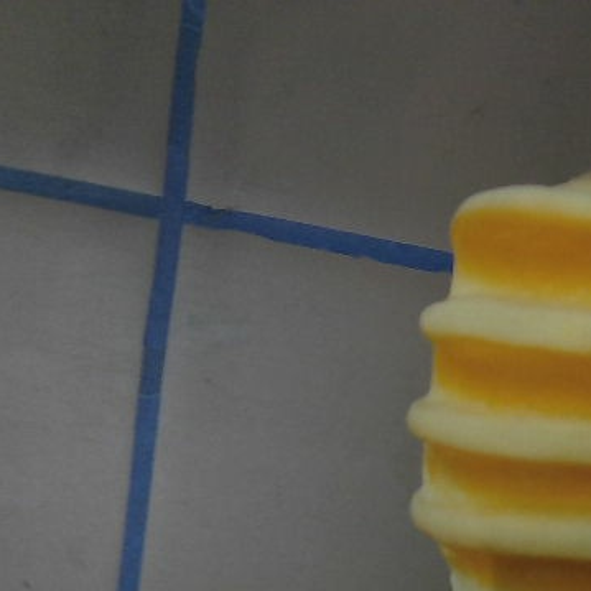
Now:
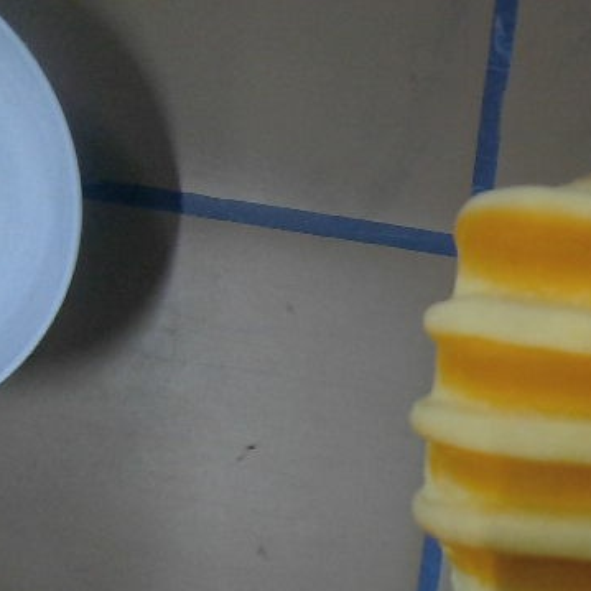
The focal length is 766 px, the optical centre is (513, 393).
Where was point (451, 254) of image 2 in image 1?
[147, 215]
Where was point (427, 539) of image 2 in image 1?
[129, 510]
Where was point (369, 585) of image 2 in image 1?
[70, 558]
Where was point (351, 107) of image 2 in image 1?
[41, 60]
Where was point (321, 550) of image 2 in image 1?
[19, 520]
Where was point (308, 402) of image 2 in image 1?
[2, 365]
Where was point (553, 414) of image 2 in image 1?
moved
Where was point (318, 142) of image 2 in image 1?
[7, 94]
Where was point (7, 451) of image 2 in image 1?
out of view
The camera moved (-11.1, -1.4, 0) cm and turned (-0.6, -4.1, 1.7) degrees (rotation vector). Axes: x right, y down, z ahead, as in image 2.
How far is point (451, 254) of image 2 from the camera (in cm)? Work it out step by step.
In image 1: (147, 215)
Lens distortion: small
Without the rotation = (147, 215) rotated by (0.6, 4.1, -1.7) degrees = (206, 222)
Disparity in x = 206 - 451 = -245 px
Pixels from centre = 206 - 513 = -307 px
Depth = (focal length * move right - pixels from centre * move ahead) / disparity = (766 * (-11.1) - (-307) * 0) / (-245) = (-8502.6 - 0) / (-245) = -8502.6 / (-245) = 34.7 cm
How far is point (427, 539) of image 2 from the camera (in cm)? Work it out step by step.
In image 1: (129, 510)
Lens distortion: small
Without the rotation = (129, 510) rotated by (0.6, 4.1, -1.7) degrees = (199, 508)
Disparity in x = 199 - 427 = -228 px
Pixels from centre = 199 - 513 = -314 px
Depth = (focal length * move right - pixels from centre * move ahead) / disparity = (766 * (-11.1) - (-314) * 0) / (-228) = (-8502.6 - 0) / (-228) = -8502.6 / (-228) = 37.3 cm
